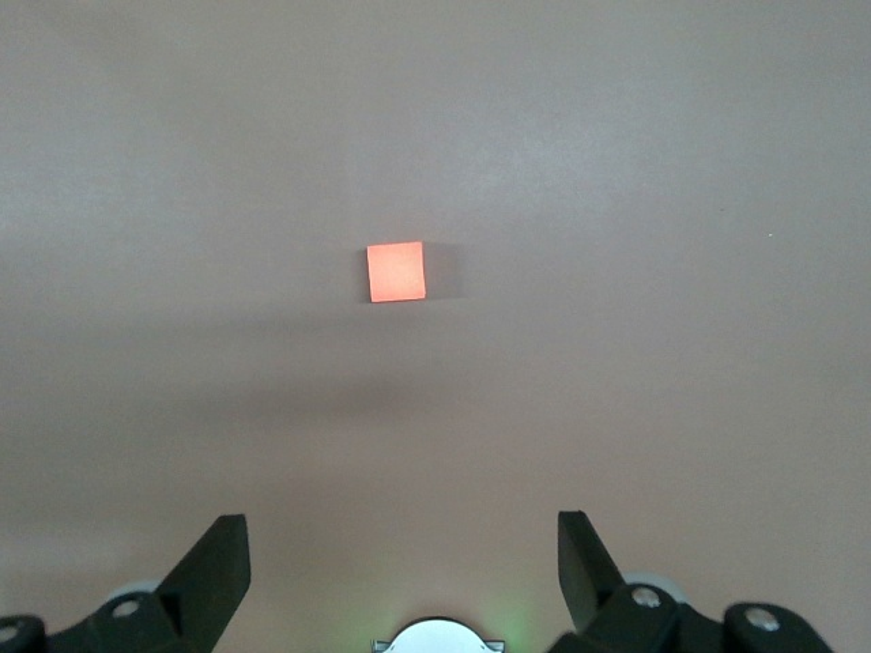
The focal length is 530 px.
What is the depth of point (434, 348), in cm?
66.1
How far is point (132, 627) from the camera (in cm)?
9.7
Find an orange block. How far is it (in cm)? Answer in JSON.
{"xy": [395, 261], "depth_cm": 58.5}
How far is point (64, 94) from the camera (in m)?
0.612
